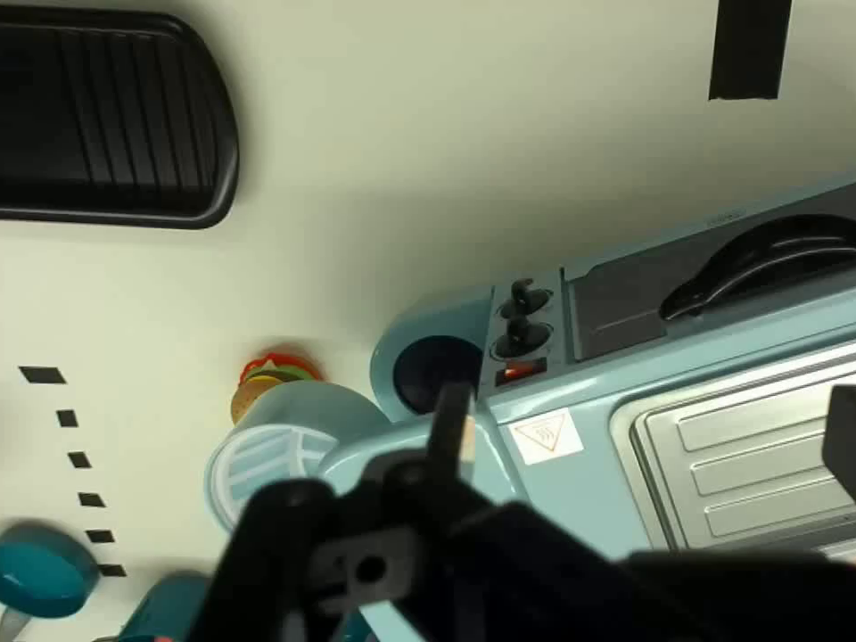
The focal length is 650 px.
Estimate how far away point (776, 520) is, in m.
0.40
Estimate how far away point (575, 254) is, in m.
0.54
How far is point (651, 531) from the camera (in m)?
0.40
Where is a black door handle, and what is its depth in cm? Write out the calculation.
Location: (801, 246)
Edges: (774, 220), (793, 283)
Span in pixels = √((793 − 774)² + (283 − 220)²) = 66 px
Actual span ≈ 3.5 cm
Depth = focal length × actual span ÷ span in pixels = 650 × 3.5 ÷ 66 = 34.5 cm
